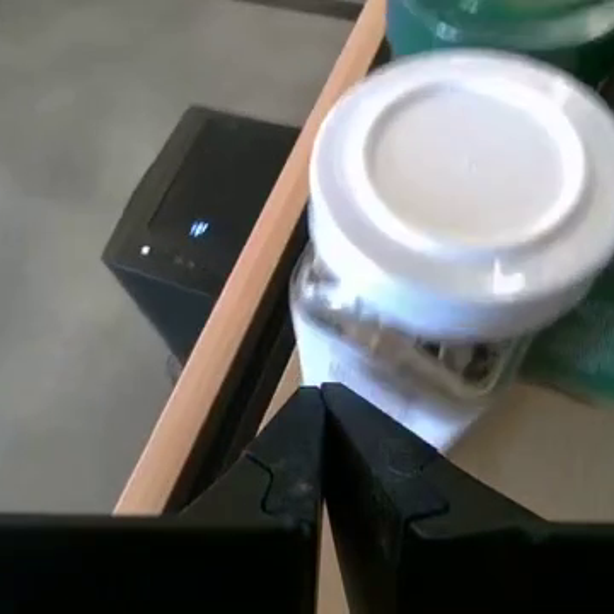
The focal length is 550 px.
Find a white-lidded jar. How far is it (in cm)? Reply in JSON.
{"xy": [473, 173], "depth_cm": 7.6}
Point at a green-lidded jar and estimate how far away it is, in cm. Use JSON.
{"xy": [579, 33], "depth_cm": 8.5}
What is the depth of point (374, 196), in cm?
7.5
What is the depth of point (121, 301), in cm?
116.9
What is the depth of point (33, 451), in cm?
105.5
